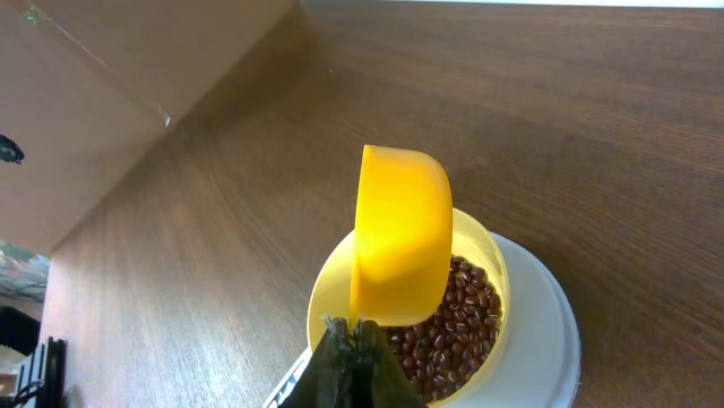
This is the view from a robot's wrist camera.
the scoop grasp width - 30 millimeters
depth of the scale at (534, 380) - 186 millimeters
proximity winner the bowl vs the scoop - The scoop
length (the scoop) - 59 millimeters
